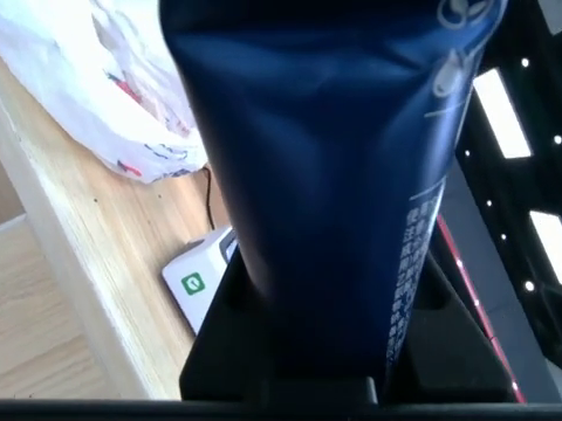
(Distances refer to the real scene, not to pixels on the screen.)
Pixel (146, 67) lies at a distance from pixel (177, 311) of about thirteen inches.
The range from the camera to pixel (177, 311) is fourteen inches.
Of pixel (238, 321) and pixel (59, 259), the one in front from the camera's view is pixel (238, 321).
Pixel (426, 356) appears at a camera distance of three inches.
For pixel (451, 370) versus pixel (146, 67), the deeper object is pixel (146, 67).
Pixel (94, 108) has a depth from the camera of eleven inches.
Pixel (59, 259) and pixel (451, 370) sit about ten inches from each other.
The distance separating pixel (94, 108) and pixel (238, 321) is roughly ten inches.
